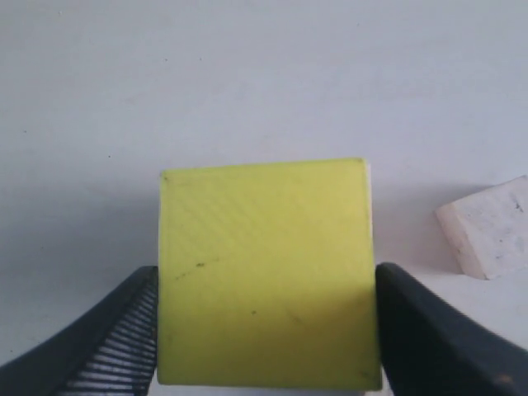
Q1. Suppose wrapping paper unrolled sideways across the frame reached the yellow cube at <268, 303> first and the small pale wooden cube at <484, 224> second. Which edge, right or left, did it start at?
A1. left

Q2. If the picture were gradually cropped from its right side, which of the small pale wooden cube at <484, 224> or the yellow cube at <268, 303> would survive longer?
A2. the yellow cube

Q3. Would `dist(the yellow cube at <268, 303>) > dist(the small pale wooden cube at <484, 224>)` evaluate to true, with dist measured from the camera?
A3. no

